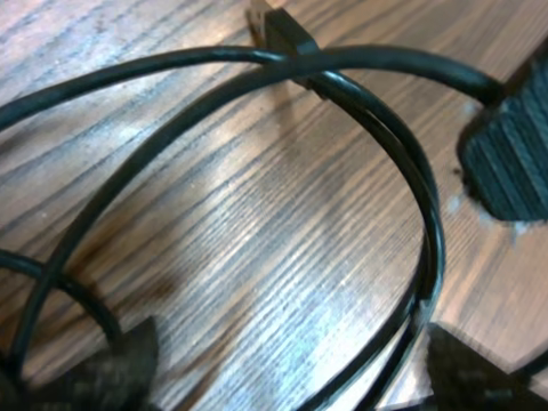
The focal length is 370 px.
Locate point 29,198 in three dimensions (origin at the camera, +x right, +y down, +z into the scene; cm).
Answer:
(-7.6, -0.2, 12.0)

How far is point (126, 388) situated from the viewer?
0.083 meters

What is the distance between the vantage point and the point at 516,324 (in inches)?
8.21

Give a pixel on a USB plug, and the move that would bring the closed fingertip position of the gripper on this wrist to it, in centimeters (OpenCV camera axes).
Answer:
[279,27], offset (-0.3, -9.4, 3.1)

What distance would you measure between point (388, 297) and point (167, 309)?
10.0 centimetres

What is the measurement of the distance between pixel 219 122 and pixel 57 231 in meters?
0.065

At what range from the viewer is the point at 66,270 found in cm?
12.4

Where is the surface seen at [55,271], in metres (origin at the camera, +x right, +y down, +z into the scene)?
(-0.069, 0.021, 0.121)

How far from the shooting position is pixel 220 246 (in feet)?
0.468

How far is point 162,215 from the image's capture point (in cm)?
13.4

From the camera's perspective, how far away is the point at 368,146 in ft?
0.543

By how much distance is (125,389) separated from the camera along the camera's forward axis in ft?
0.270

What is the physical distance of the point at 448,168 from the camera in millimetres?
184

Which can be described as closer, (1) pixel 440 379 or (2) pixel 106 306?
(1) pixel 440 379

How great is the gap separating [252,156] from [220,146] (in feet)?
0.043

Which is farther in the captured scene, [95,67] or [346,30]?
[346,30]

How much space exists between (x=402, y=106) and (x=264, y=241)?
9.2 centimetres

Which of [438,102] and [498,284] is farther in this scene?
[498,284]
